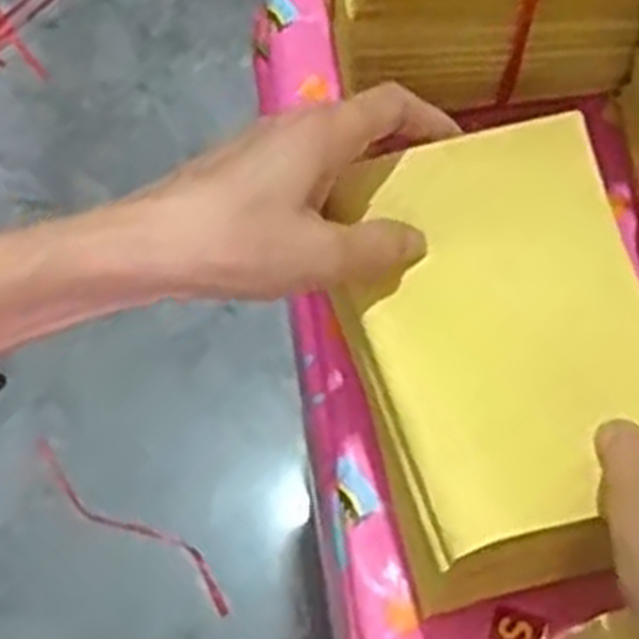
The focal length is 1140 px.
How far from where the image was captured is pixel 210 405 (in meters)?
1.252

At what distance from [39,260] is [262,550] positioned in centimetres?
86.4

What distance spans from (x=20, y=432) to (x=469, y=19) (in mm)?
902

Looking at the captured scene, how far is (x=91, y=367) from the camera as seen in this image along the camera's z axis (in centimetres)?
127.2

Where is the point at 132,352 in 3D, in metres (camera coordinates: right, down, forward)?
(-0.205, 0.034, 1.272)

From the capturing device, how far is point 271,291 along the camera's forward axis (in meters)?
0.396

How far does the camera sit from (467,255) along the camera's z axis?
450 millimetres

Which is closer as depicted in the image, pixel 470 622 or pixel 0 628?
pixel 470 622

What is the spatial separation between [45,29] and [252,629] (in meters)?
0.774

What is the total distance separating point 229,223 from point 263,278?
2.3 centimetres

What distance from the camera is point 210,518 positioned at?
1.215m

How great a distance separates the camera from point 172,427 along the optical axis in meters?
1.251

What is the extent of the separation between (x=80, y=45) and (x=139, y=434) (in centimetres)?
52.8

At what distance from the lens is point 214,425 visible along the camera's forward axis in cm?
124.6

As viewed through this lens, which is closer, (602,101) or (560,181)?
(560,181)

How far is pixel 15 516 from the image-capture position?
1.220 metres

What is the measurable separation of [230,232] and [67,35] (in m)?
1.146

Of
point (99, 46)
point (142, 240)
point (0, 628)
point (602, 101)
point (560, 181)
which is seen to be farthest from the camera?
point (99, 46)

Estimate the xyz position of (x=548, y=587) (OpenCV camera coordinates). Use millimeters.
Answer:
(91, 106, 456)

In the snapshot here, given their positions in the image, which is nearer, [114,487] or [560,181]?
[560,181]

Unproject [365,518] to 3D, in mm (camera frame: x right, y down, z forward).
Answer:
(19, 82, 480)

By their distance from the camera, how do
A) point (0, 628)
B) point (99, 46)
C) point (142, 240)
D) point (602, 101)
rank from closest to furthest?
point (142, 240), point (602, 101), point (0, 628), point (99, 46)

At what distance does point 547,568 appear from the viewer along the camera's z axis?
455mm
